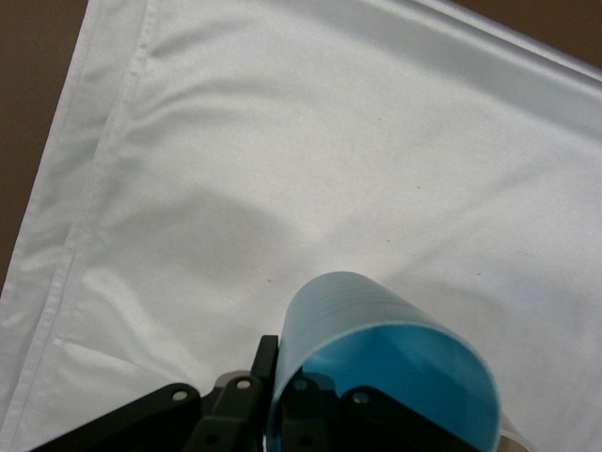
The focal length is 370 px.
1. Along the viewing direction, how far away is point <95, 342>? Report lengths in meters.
~0.32 m.
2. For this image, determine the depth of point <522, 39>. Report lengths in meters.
~0.26 m.
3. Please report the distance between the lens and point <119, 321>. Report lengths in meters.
~0.32 m.
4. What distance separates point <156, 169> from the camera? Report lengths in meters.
~0.29 m.
